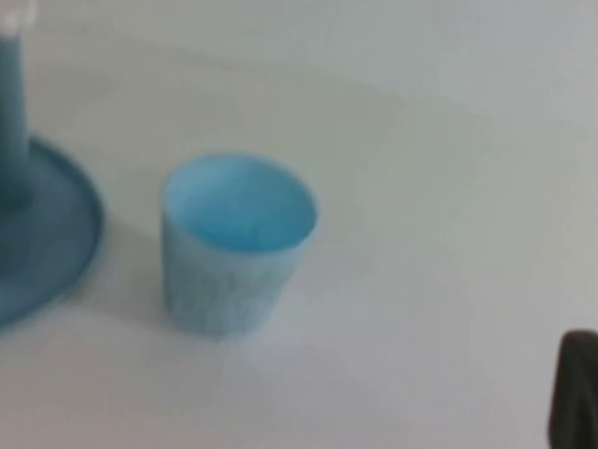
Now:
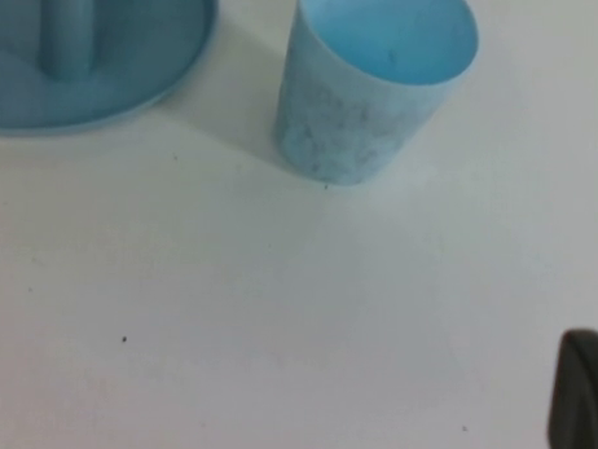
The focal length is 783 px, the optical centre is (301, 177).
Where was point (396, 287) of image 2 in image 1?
[288, 429]
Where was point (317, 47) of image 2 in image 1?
[183, 235]
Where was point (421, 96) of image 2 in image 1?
[274, 261]
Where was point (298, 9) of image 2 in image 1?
[163, 213]
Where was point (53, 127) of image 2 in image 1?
out of view
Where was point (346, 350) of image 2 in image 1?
out of view
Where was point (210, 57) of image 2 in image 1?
[100, 257]
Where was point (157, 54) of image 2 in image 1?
[52, 263]
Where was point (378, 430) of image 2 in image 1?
out of view
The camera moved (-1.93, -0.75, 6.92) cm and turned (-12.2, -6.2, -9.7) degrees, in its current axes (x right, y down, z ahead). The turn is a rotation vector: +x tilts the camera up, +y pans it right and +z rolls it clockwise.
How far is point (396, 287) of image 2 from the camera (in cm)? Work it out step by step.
Same point in image 1: (288, 429)
Lens distortion: small
Without the rotation = (288, 429) rotated by (12.2, 6.2, 9.7) degrees = (345, 257)
Parallax in x = 345 − 396 = -51 px
Pixels from centre = 345 − 301 = 44 px
Depth = (focal length × move right − pixels from centre × move ahead) / parallax = (783 × (-1.93) − 44 × 6.92) / (-51) = (-1511.19 − 304.48) / (-51) = -1815.67 / (-51) = 35.6 cm
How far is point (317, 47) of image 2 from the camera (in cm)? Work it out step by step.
Same point in image 1: (183, 235)
Lens distortion: small
Without the rotation = (183, 235) rotated by (12.2, 6.2, 9.7) degrees = (274, 55)
Parallax in x = 274 − 317 = -43 px
Pixels from centre = 274 − 301 = -27 px
Depth = (focal length × move right − pixels from centre × move ahead) / parallax = (783 × (-1.93) − (-27) × 6.92) / (-43) = (-1511.19 − (-186.84)) / (-43) = -1324.35 / (-43) = 30.8 cm
